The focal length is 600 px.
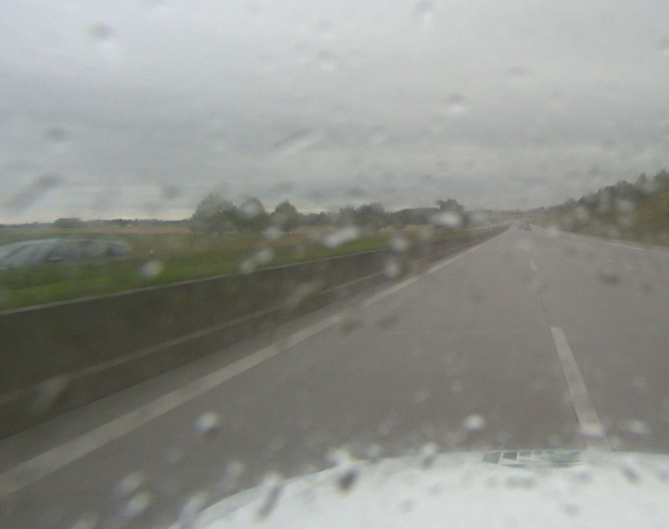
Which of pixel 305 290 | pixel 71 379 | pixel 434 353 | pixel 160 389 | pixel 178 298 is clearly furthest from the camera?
pixel 305 290

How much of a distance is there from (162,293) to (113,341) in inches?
40.4

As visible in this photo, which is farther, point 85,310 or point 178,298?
point 178,298

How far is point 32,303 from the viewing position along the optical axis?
6385mm

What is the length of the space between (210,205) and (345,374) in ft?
245

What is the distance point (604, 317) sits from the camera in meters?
9.05

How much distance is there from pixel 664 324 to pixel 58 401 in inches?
284

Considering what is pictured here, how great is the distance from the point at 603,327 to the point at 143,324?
589cm

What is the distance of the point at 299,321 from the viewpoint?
10.7 metres

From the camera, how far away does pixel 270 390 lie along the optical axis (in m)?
6.18

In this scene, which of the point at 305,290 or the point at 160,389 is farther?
the point at 305,290

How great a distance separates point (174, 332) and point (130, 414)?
1.89 m

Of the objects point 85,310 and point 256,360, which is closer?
point 85,310

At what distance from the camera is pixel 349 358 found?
24.6 ft

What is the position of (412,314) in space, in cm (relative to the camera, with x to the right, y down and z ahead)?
(141, 87, 1066)

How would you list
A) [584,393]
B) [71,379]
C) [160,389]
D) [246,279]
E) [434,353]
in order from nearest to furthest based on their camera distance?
[584,393]
[71,379]
[160,389]
[434,353]
[246,279]

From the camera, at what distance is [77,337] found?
255 inches

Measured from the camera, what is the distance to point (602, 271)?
59.1ft

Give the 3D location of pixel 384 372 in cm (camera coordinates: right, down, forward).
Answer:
(59, 113, 661)

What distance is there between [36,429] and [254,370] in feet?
6.92

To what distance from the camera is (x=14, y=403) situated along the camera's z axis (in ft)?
18.4

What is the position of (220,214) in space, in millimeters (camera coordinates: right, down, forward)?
(-12349, -6207, 79864)

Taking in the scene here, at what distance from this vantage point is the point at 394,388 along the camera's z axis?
19.6 feet
